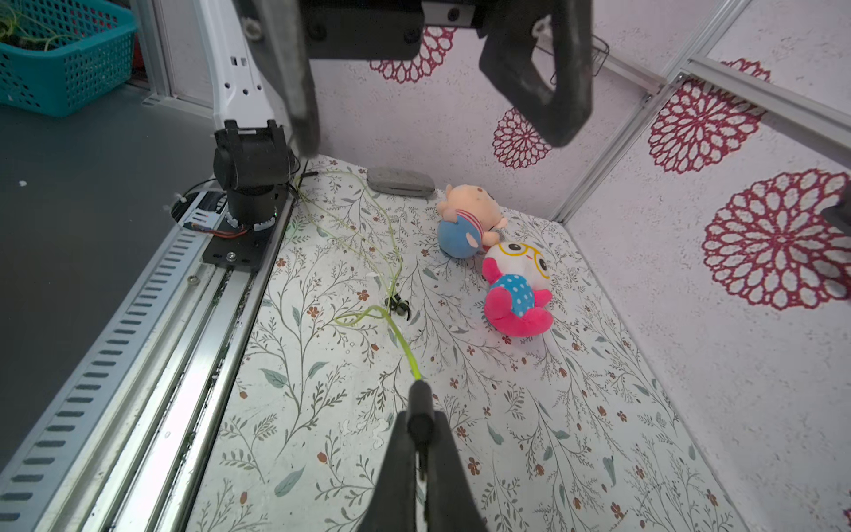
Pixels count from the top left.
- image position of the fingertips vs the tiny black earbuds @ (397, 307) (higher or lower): lower
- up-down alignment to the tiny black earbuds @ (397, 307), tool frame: down: 17.5 cm
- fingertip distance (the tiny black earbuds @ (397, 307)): 36.5 cm
